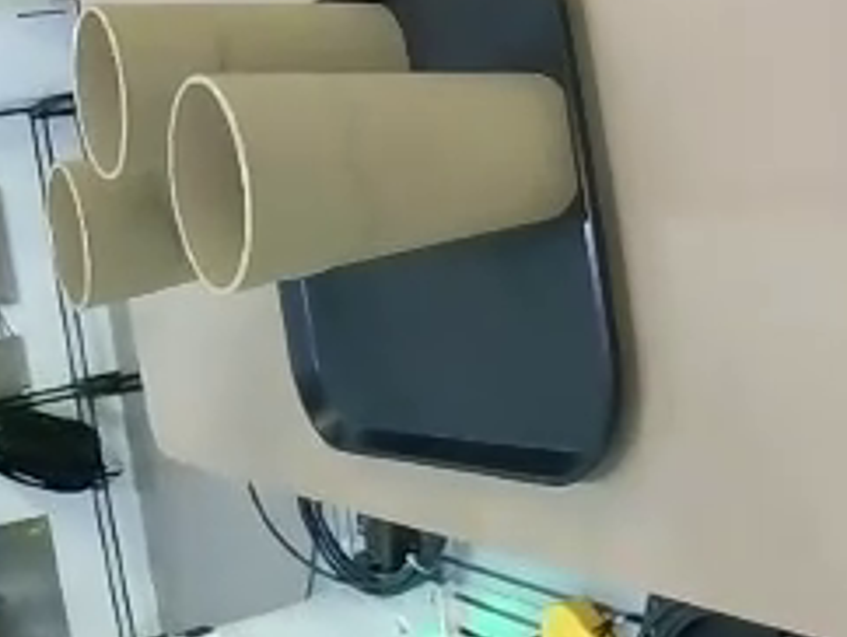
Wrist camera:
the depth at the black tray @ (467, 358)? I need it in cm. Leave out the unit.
64.3
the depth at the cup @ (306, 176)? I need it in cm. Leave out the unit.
45.7
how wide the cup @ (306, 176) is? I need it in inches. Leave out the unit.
2.8
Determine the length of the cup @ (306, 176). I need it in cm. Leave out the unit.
17.1
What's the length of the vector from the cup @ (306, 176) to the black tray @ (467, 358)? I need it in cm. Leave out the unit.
21.1
